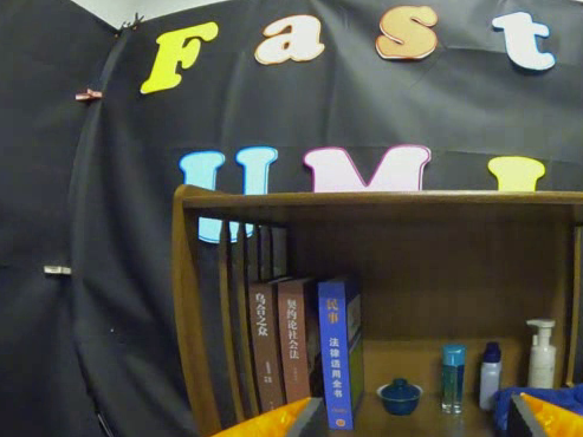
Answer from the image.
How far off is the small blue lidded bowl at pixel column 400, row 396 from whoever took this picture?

20.9 inches

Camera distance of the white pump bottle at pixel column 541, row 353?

18.8 inches

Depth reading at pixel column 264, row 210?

17.0 inches

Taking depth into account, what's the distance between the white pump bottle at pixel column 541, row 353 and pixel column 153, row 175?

46.8 inches

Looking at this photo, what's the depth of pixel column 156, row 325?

44.6 inches

